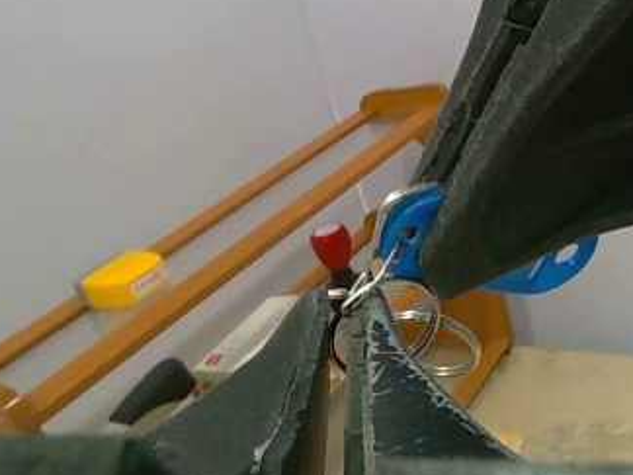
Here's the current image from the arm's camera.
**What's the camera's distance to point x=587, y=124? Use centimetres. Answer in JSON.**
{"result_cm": 11.6}

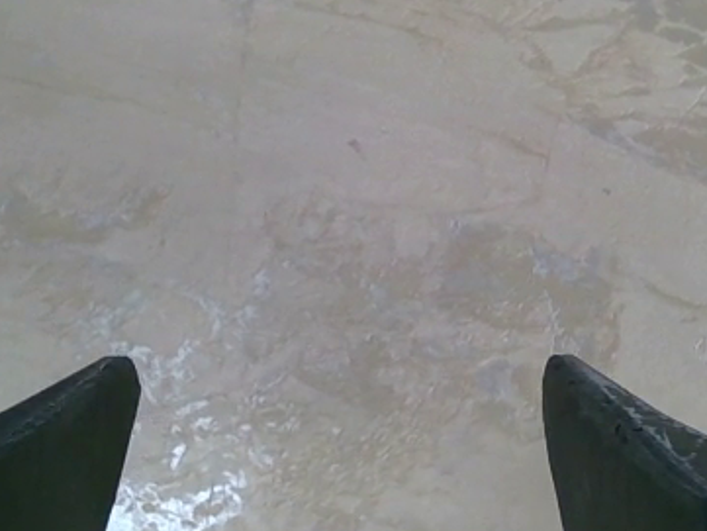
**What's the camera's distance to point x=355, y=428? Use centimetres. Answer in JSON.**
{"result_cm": 27.9}

